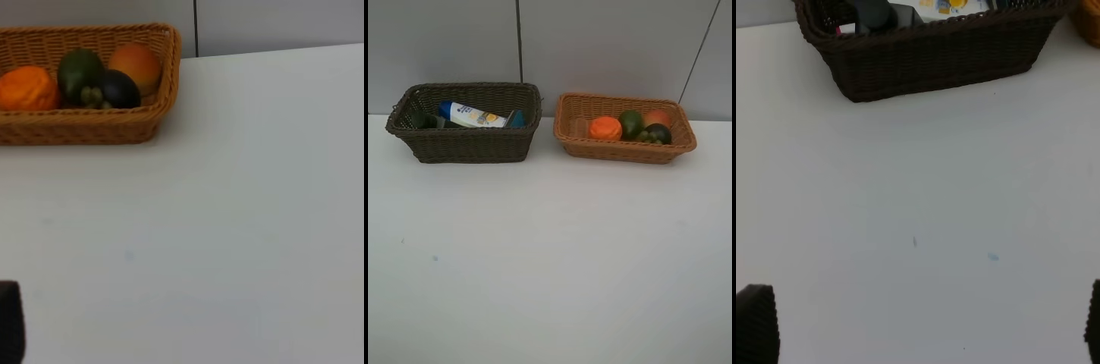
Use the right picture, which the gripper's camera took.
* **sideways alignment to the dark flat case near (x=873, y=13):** Left by 47 mm.
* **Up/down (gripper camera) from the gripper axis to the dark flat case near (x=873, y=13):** Up.
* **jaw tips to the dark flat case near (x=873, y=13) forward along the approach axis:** 396 mm.
